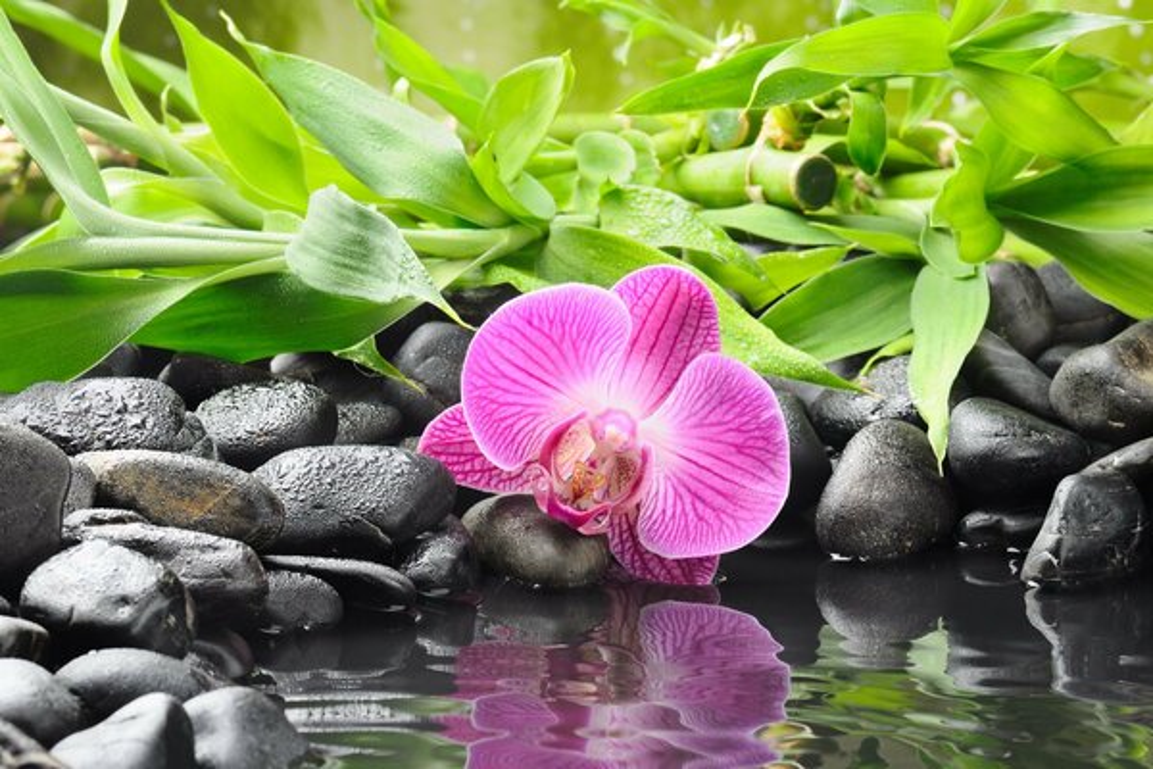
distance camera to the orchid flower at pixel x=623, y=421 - 65.9 cm
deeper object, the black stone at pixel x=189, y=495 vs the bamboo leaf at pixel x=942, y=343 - the bamboo leaf
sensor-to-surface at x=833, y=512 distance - 70.1 cm
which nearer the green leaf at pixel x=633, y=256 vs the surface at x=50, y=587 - the surface at x=50, y=587
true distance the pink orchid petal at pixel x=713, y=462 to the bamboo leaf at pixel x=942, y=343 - 9.6 cm
